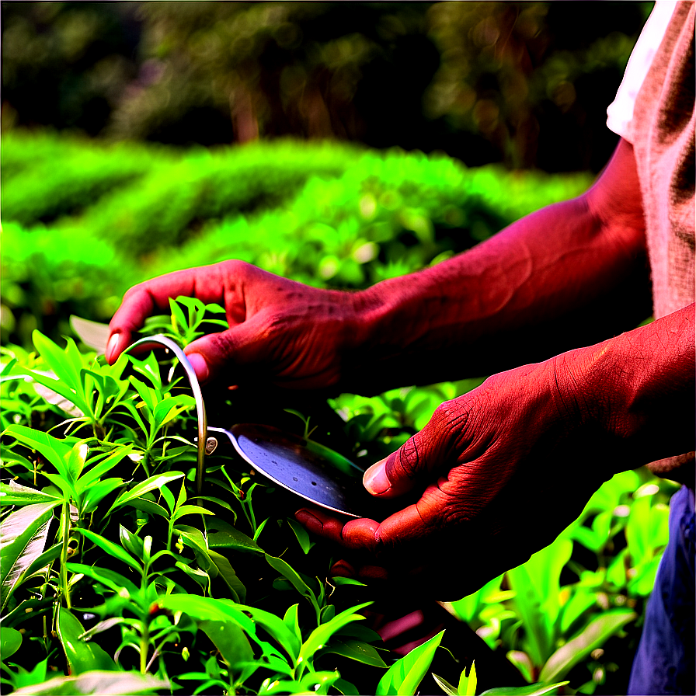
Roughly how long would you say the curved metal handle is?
0.105 m.
